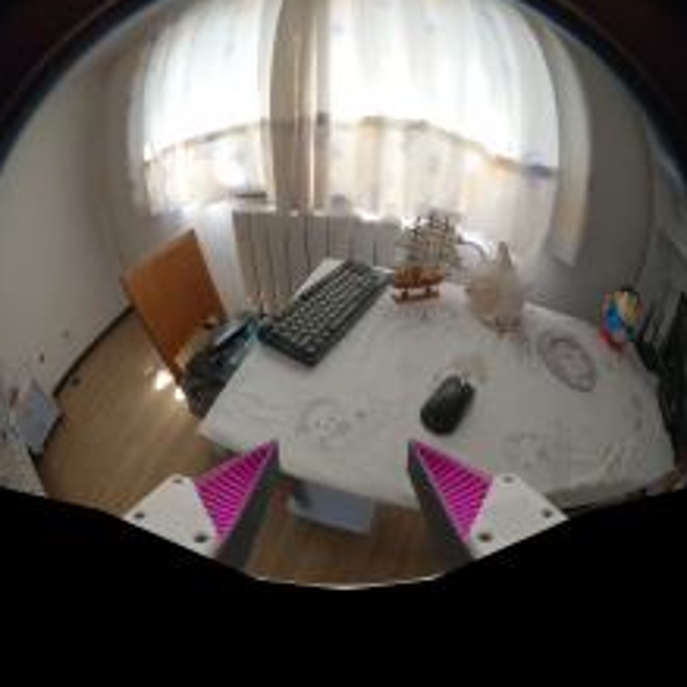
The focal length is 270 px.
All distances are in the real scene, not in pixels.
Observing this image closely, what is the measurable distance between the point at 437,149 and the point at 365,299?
1.854 feet

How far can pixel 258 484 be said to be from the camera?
10.8cm

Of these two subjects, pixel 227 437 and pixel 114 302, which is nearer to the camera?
pixel 227 437

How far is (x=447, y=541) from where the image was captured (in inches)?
2.93

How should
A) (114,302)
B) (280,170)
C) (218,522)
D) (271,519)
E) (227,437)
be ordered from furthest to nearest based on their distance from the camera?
(114,302), (271,519), (280,170), (227,437), (218,522)

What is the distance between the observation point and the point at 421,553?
2.629 feet

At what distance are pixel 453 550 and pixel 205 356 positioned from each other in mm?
1002

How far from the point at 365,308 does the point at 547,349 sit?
480 mm

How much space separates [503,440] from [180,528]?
0.473 meters

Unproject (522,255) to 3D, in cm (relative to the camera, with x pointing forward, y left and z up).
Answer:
(70.9, -57.2, 28.0)

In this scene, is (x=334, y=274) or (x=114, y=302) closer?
(x=334, y=274)

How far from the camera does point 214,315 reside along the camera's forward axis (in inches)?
39.79

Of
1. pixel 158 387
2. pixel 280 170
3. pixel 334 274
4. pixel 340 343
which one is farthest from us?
pixel 158 387

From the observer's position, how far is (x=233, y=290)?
1.434 meters

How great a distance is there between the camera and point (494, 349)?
54.9 cm

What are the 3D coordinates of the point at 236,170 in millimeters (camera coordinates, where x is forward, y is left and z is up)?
(912, 446, 717)

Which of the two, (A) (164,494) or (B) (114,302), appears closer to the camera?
(A) (164,494)

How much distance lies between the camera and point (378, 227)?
856mm

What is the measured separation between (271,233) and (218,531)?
1065mm

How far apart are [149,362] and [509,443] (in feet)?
6.113

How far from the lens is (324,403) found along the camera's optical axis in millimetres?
444

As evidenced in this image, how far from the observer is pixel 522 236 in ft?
2.243

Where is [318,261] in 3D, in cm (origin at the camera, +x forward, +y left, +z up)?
(102.2, 9.7, 31.3)
